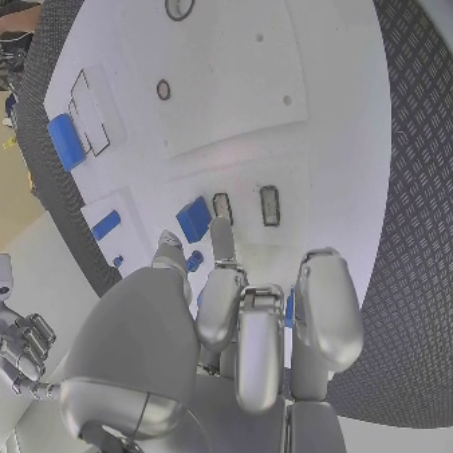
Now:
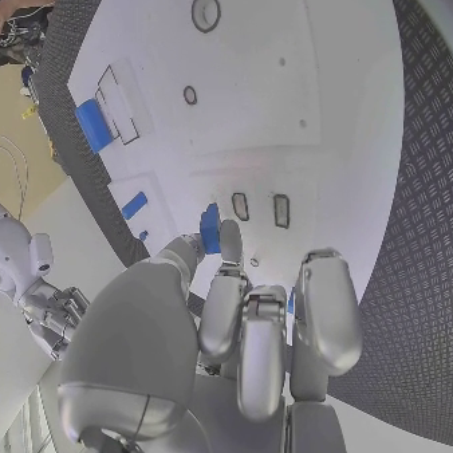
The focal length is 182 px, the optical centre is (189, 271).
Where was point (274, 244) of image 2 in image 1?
[262, 249]
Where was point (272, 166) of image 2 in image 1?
[256, 155]
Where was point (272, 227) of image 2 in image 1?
[260, 227]
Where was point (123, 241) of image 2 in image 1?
[98, 271]
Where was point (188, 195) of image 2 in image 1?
[163, 206]
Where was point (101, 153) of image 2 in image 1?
[73, 172]
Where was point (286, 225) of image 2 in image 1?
[276, 223]
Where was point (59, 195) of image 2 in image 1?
[36, 227]
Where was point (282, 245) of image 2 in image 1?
[271, 249]
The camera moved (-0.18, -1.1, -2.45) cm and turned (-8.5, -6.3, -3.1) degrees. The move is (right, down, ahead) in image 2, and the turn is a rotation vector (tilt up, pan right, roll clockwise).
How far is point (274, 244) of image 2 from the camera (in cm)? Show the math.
In image 1: (262, 249)
Lens distortion: too large to triangulate
Depth by eye ≈ 14.9 cm
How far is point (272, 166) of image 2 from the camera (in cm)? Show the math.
In image 1: (256, 155)
Lens distortion: too large to triangulate
Depth by eye ≈ 10.9 cm
